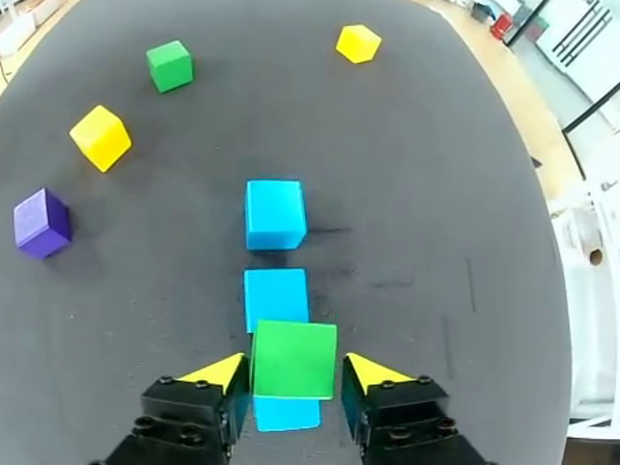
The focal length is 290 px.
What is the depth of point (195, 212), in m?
0.168
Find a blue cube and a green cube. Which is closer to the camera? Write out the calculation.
Blue cube: pixel (274, 201), depth ≈ 14.8 cm
Green cube: pixel (292, 352), depth ≈ 10.0 cm
Compare the depths: 10.0 < 14.8
Closer to the camera: green cube
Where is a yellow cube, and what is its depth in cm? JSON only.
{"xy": [101, 137], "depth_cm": 13.9}
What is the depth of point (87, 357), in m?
0.127
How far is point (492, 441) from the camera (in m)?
0.161
